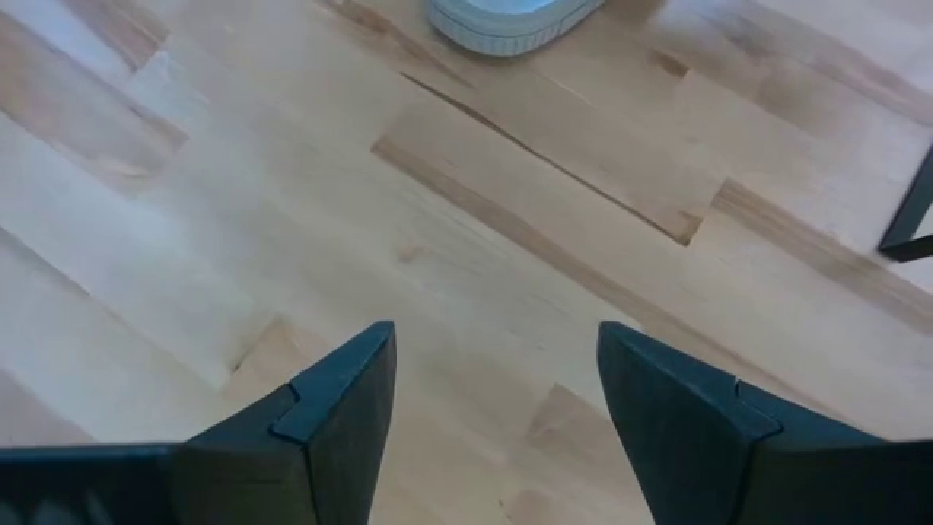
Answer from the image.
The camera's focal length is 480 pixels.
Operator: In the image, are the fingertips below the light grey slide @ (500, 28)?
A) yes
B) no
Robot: A)
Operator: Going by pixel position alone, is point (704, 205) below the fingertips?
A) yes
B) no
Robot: B)
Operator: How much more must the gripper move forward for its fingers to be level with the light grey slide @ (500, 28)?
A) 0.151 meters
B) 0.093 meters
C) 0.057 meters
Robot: A)
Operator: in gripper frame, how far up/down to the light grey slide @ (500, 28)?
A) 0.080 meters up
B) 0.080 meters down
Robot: A)
